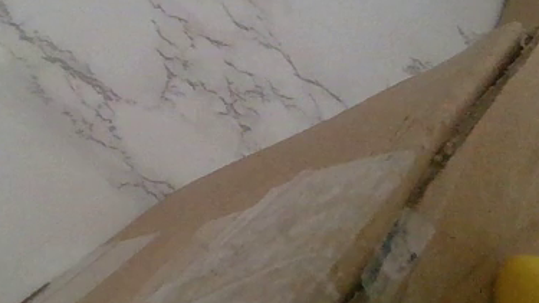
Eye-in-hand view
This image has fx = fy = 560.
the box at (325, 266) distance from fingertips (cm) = 2.6
